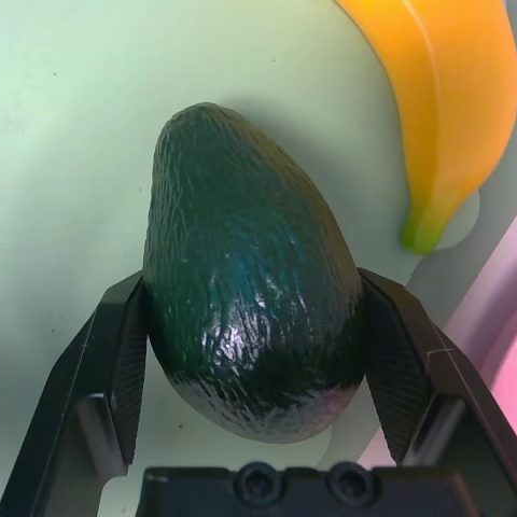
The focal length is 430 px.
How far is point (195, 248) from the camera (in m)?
0.098
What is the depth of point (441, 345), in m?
0.089
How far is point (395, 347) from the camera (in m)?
0.096
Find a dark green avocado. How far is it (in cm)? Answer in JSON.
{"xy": [251, 277], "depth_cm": 9.1}
